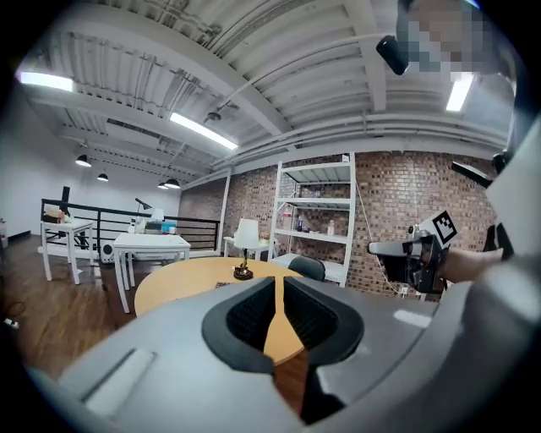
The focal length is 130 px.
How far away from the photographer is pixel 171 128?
204.3cm

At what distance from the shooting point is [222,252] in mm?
3550

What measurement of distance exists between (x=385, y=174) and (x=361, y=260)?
52.61 inches

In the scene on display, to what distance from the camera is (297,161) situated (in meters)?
2.447

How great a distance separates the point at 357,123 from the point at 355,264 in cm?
219.5

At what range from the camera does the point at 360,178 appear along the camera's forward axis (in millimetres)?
1733

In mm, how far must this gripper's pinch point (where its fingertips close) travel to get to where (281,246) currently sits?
2385

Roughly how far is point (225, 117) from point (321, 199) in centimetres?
239.0

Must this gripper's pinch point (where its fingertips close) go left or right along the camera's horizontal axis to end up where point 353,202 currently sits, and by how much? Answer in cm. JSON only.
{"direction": "right", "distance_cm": 84.8}

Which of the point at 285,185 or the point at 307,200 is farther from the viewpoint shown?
the point at 285,185

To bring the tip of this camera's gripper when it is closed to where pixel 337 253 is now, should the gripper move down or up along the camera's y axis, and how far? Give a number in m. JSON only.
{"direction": "down", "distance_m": 0.541}

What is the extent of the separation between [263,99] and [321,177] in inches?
60.46

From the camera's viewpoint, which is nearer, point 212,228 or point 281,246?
point 281,246

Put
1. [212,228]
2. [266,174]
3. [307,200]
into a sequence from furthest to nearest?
[212,228] → [266,174] → [307,200]

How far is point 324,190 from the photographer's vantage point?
6.818 ft

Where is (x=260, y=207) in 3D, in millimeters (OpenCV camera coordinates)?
(-309, -186, 2892)

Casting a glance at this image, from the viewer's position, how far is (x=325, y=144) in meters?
2.100

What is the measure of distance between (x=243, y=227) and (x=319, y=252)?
1650 mm

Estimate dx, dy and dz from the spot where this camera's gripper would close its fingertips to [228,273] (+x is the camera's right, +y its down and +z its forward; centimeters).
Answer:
(-32.8, 35.3, 71.2)

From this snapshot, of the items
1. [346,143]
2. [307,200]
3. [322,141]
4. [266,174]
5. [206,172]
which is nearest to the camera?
[307,200]

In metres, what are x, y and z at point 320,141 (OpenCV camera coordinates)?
(0.901, -1.441, 2.199)

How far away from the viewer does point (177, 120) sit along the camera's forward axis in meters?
1.344

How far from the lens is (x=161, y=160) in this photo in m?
3.228

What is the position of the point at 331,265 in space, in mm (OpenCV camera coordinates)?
(850, 733, 1730)

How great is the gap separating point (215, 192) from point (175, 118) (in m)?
2.973

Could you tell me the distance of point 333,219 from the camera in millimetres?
1950

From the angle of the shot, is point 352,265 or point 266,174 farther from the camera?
point 266,174
